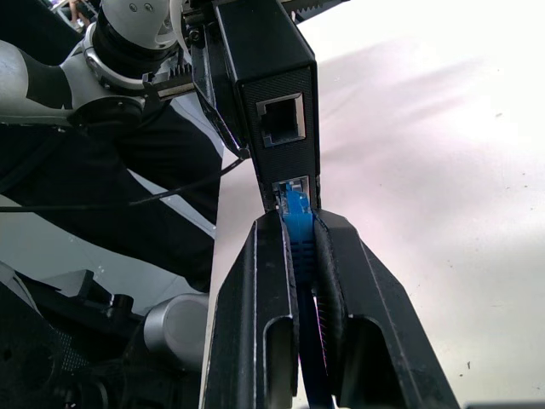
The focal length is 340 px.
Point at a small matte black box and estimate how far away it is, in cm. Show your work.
Position in the image: (270, 102)
Opposite edges: (240, 111), (316, 94)
Apparent size = sqrt((316 - 240)^2 + (111 - 94)^2) = 78 px
True size: about 2.0 cm
Distance from the camera = focal length * true size / apparent size = 340 * 2.0 / 78 = 8.7 cm
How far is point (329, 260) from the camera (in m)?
0.070
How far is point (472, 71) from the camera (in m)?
0.273
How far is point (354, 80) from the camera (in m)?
0.347
